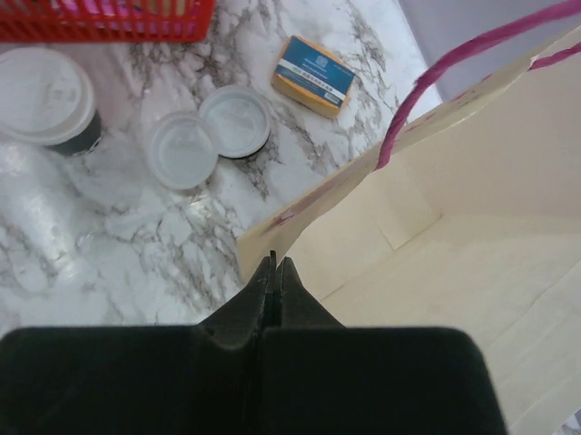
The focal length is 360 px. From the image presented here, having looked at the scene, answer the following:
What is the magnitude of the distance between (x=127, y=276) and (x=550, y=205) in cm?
45.2

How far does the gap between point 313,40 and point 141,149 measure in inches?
11.48

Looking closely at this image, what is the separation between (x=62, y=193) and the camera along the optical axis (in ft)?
1.362

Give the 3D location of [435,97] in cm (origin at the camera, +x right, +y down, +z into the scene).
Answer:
(22.8, -19.6, 56.8)

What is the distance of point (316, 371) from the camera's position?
3.1 centimetres

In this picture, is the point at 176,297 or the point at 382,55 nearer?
the point at 176,297

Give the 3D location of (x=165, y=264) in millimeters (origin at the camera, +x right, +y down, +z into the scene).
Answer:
(-157, 55, 437)

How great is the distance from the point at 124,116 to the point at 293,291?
0.424 metres

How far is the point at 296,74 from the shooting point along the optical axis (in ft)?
1.546

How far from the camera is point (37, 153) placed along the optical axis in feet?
1.353

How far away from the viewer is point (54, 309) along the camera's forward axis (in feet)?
1.317

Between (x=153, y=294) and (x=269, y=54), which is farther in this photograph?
(x=269, y=54)

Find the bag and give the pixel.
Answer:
[454,298]

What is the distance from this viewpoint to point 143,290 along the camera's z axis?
428 millimetres

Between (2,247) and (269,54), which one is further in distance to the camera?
(269,54)

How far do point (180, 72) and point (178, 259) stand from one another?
24.3cm

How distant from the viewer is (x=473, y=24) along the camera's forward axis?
0.474 meters

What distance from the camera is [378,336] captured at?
3.4 cm
